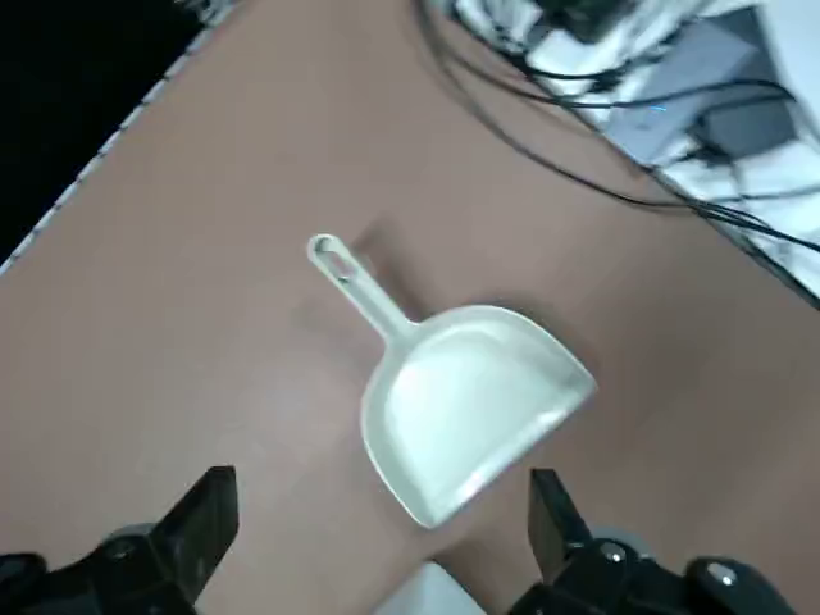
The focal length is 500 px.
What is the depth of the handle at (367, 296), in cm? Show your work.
Actual size ≈ 14.1 cm
Endpoints: (313, 237), (404, 337)
Apparent size = sqrt((404 - 313)^2 + (337 - 237)^2) = 135 px
Depth = focal length * actual size / apparent size = 500 * 14.1 / 135 = 52.2 cm
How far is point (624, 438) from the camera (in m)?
0.517
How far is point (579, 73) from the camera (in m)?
0.543
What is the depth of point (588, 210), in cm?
53.2
